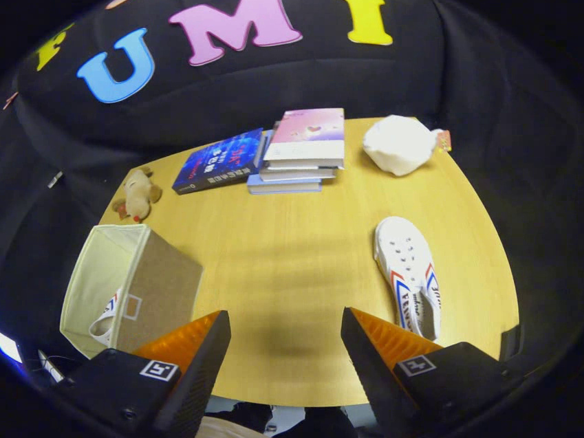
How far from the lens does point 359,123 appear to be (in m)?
0.670

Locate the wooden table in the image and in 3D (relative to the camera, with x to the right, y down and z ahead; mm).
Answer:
(287, 258), at (-7, 82, 400)

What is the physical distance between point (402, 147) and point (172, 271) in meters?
0.502

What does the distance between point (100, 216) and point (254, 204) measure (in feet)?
3.310

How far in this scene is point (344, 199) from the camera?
462mm

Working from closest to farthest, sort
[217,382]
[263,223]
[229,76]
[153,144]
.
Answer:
[217,382] → [263,223] → [229,76] → [153,144]

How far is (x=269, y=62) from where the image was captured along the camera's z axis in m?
0.541

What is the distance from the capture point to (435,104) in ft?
2.231

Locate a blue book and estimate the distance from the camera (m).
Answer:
(219, 161), 0.540 m

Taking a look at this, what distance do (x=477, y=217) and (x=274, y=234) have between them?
429mm

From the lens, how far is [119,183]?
0.922 meters

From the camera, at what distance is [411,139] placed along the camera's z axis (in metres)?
0.391

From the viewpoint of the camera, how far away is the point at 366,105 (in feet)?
2.293

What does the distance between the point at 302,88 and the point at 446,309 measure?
2.563 feet

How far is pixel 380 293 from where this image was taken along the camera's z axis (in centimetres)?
31.7

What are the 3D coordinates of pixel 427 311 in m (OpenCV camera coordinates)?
(0.186, 0.142, 0.243)

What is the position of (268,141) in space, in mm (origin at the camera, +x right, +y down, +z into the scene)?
(-57, -221, 533)

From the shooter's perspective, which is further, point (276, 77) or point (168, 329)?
point (276, 77)

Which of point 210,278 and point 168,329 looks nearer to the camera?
point 168,329

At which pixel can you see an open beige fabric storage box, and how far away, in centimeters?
(143, 289), 25.7 centimeters

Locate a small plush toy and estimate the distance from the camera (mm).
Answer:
[137, 193], 560 mm
